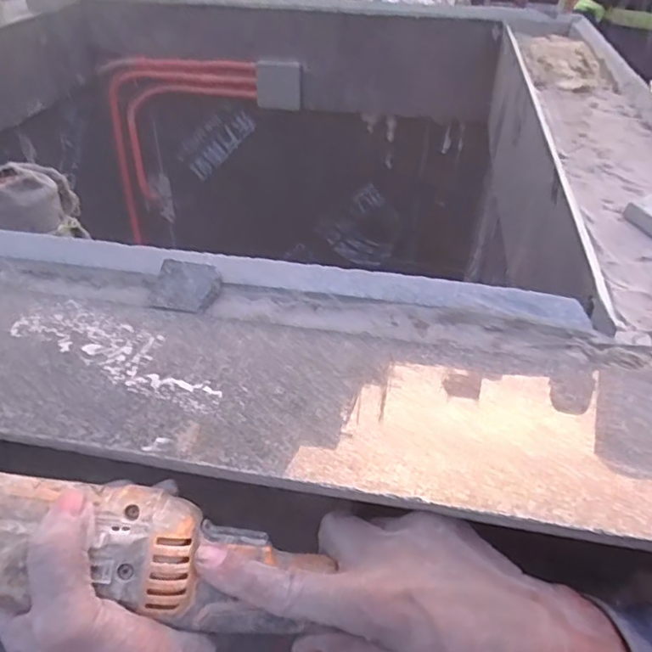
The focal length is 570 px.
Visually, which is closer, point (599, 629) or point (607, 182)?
point (599, 629)

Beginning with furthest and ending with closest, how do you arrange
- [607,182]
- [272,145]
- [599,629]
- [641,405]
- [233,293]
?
[272,145] > [607,182] > [233,293] > [641,405] > [599,629]

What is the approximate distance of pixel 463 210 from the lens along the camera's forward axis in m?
1.684

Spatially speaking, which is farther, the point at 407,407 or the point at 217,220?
the point at 217,220

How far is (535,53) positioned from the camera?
4.062 feet

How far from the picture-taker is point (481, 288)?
0.494m

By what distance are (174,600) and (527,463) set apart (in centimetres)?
20.2

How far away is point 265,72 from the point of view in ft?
4.890

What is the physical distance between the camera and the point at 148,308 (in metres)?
0.499

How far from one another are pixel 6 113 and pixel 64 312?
110.5cm

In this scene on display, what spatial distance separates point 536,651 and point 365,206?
62.50 inches

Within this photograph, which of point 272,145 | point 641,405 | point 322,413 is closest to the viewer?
point 322,413

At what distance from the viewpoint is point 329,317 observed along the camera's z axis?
0.513 m

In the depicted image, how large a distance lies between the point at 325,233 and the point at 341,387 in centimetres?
152.3

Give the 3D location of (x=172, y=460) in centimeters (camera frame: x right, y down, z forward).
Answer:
(-8.2, 7.2, 30.3)

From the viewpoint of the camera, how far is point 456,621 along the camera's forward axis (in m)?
0.257

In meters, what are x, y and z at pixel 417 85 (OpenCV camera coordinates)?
(0.257, -0.679, 1.595)

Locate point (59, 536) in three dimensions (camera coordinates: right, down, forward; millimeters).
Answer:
(-121, 96, 256)

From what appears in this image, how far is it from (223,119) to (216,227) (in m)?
0.384

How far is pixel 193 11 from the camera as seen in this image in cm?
146.2

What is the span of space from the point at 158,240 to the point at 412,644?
1828mm

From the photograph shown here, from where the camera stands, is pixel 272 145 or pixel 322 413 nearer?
pixel 322 413

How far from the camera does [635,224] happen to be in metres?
0.655
